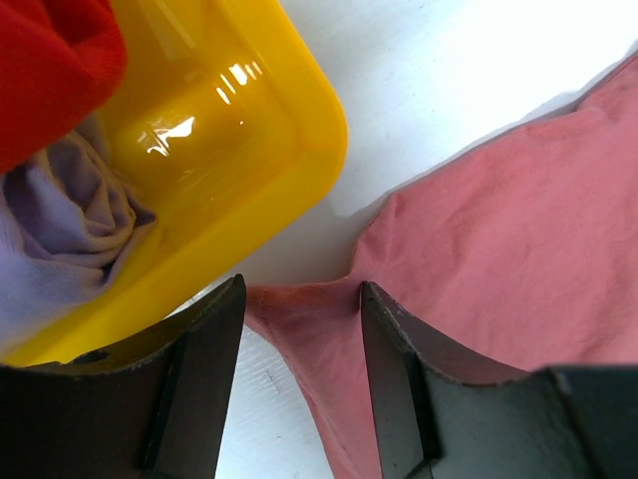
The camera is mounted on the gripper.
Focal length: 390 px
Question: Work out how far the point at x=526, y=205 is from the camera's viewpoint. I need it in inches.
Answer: 7.2

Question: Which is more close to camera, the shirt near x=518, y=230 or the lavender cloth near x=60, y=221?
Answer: lavender cloth

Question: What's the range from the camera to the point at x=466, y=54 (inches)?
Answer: 6.1

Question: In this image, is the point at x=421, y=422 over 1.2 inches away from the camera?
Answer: yes

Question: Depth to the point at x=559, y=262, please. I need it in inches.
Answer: 7.8

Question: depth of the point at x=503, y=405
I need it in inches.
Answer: 1.7

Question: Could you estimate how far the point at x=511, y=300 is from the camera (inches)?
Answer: 7.9

